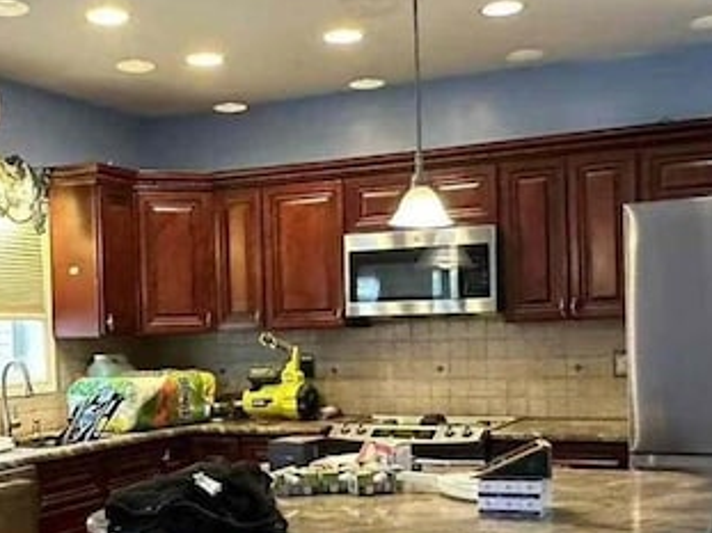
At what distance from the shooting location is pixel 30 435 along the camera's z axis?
5028mm

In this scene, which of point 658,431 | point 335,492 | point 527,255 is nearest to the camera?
point 335,492

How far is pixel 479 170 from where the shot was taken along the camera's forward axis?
521 centimetres

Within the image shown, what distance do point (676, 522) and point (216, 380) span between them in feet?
12.0

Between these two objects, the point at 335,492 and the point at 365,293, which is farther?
the point at 365,293

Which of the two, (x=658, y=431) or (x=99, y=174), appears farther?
(x=99, y=174)

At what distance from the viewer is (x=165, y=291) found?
563 centimetres

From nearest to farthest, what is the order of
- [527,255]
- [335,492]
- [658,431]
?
[335,492]
[658,431]
[527,255]

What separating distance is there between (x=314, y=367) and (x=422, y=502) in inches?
117

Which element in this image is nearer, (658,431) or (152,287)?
(658,431)

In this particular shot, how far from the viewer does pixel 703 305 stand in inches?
162

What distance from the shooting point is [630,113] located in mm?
5296

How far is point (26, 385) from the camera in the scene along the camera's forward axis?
5.15m

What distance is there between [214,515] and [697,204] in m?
2.47

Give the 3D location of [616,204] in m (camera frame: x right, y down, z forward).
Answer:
(1.18, -0.27, 4.95)

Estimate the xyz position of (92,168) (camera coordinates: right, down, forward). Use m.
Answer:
(-1.32, -0.49, 5.29)

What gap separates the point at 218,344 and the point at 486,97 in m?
2.03

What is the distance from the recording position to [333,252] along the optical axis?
551cm

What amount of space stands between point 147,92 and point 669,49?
103 inches

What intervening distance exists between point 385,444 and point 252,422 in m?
2.02

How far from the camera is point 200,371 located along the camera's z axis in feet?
19.2

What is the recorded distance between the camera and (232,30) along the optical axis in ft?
15.0

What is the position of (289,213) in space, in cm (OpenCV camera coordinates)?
(-35, -27, 561)
